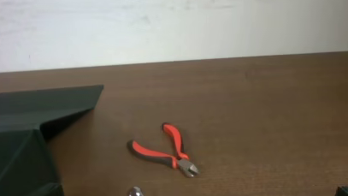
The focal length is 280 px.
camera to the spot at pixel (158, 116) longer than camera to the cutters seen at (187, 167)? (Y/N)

Y

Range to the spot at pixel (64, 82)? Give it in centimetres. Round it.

58 cm

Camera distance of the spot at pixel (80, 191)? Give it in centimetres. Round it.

33 cm

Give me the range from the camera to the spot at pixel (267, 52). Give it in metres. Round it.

0.61 m

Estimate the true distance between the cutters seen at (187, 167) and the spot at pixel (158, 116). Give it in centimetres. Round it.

13 cm

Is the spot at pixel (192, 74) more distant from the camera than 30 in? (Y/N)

N

